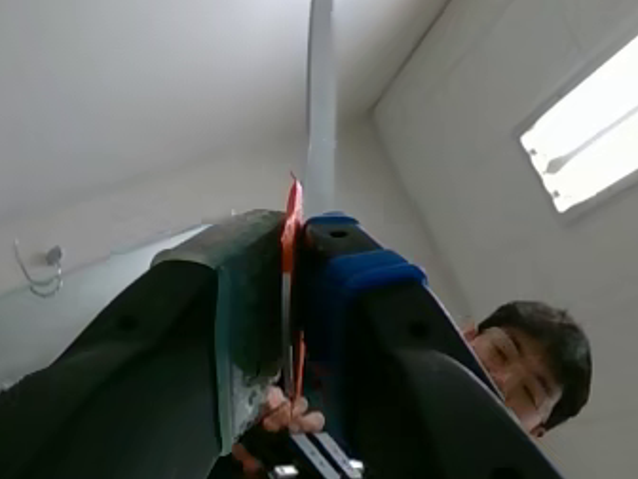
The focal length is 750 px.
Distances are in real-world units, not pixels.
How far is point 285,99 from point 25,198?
833 mm

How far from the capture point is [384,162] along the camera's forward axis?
2723 millimetres

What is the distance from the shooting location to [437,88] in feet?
7.486

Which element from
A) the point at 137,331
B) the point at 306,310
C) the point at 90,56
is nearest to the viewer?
the point at 137,331

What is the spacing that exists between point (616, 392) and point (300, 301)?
210.4 centimetres

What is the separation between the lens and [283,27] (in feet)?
6.107

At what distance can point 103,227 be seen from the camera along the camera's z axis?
8.224ft

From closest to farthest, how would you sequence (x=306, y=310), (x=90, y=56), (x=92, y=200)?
(x=306, y=310) → (x=90, y=56) → (x=92, y=200)

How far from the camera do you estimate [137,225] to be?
253.6 centimetres

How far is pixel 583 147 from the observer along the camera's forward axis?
179.3cm

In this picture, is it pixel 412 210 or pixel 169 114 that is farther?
pixel 412 210

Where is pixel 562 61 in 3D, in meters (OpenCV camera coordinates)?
(0.592, -0.431, 1.755)

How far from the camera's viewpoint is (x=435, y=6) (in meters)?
2.062

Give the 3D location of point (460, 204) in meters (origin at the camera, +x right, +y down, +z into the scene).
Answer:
(0.464, -0.115, 2.406)

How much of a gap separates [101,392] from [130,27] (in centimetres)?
166.2

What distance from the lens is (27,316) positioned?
2.574 metres

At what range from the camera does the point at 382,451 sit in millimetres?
90

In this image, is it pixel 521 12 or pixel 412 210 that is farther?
pixel 412 210

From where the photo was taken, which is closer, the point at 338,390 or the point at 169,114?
the point at 338,390

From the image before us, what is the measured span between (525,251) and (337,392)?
7.095 ft

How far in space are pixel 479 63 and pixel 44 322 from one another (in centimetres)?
168.7

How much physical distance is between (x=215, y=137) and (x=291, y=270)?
7.593 ft

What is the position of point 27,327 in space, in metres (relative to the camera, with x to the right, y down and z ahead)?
(-0.987, 0.299, 2.589)
